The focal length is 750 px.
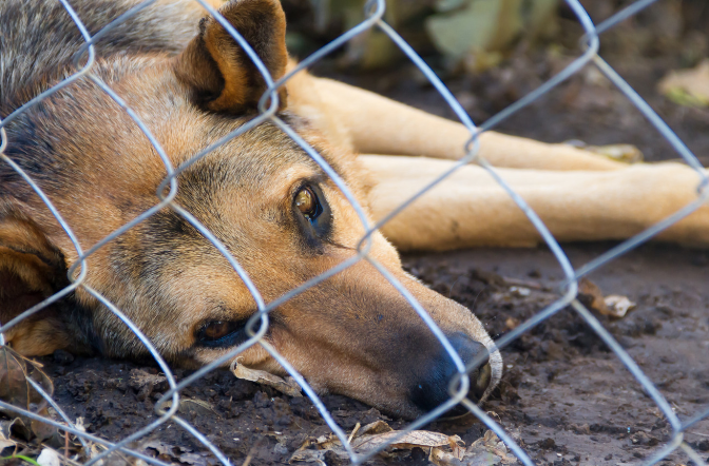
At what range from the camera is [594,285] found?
11.2ft

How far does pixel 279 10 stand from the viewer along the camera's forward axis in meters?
2.57

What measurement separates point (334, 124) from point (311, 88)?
0.27 metres

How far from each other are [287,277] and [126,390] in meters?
0.70

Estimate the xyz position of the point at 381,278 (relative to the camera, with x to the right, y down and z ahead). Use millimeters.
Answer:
(94, 161, 2615)

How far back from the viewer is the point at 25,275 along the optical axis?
2762 mm

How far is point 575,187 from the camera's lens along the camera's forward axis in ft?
12.3

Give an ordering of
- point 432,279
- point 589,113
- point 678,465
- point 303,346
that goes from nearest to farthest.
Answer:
1. point 678,465
2. point 303,346
3. point 432,279
4. point 589,113

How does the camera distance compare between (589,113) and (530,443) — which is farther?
(589,113)

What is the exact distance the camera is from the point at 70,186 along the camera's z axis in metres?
2.67

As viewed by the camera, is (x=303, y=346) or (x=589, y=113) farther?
(x=589, y=113)

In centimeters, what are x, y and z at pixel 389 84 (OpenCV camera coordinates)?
(28, -119, 598)

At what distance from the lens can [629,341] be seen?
3.10 metres

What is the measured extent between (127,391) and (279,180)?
912mm

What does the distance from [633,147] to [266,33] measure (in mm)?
3138

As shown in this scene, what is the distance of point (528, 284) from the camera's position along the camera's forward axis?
11.9 feet

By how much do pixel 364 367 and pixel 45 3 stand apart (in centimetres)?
220

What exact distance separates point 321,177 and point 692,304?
1849 millimetres

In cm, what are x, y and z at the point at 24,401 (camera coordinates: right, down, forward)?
(-107, 55, 244)

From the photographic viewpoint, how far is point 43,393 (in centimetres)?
236

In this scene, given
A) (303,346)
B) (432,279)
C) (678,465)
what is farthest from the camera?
(432,279)

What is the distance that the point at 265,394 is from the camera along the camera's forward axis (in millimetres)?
2558
